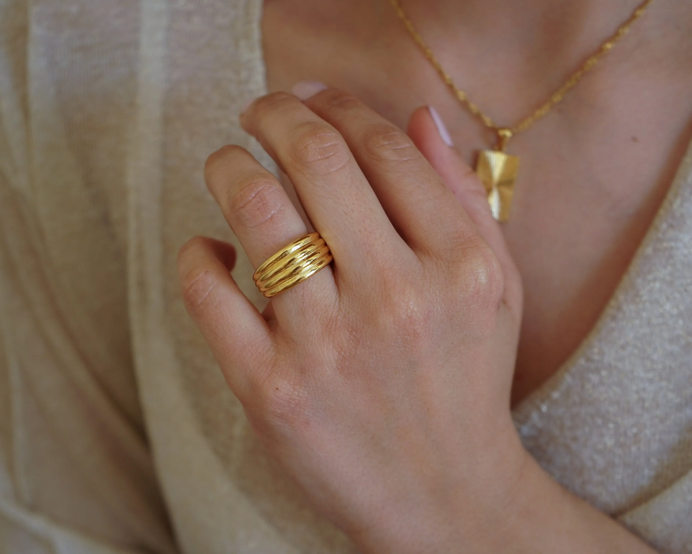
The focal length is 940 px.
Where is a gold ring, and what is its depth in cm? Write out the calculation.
Position in the image: (293, 264)
Edge pixels: (257, 287), (326, 243)
Apparent size = sqrt((326 - 257)**2 + (287 - 243)**2) = 82 px
Physical size ~ 2.0 cm
Distance = focal length * physical size / apparent size = 940 * 2.0 / 82 = 22.9 cm
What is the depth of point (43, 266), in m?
0.329
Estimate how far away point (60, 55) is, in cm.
31.5
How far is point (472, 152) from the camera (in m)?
0.291
